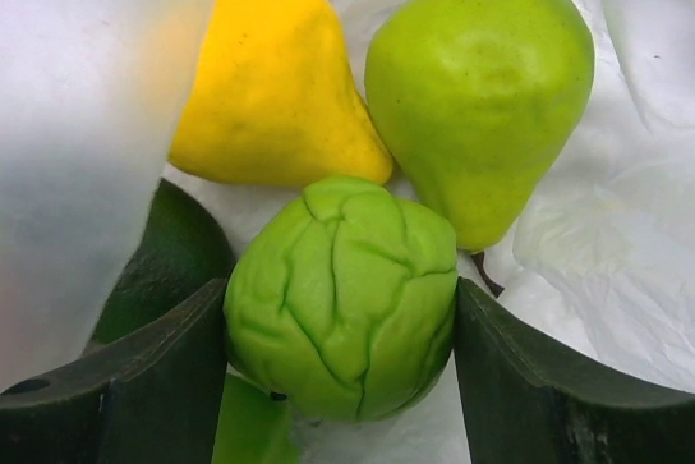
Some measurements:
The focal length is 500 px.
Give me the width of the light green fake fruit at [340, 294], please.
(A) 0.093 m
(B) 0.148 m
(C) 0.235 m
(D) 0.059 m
D
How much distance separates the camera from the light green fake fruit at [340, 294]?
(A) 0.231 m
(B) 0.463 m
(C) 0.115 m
C
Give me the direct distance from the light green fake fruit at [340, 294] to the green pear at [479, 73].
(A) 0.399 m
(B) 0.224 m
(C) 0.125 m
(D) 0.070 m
D
